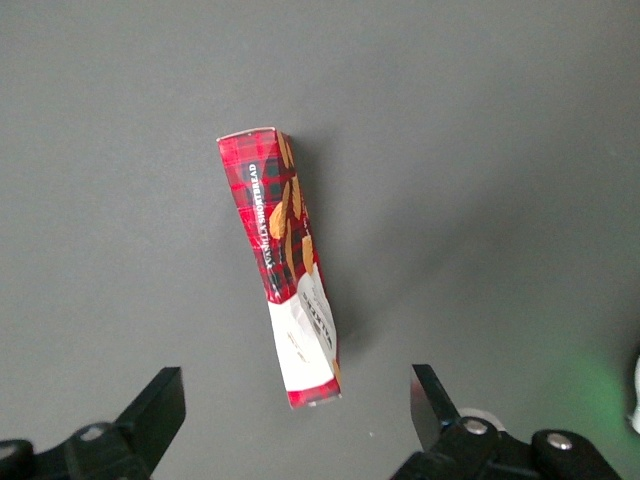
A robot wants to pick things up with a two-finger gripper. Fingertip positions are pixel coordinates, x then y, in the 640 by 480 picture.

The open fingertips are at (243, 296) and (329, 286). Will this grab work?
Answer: Yes

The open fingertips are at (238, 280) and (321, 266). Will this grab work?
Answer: Yes

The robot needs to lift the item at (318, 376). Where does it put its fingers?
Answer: [[221, 241], [329, 282]]

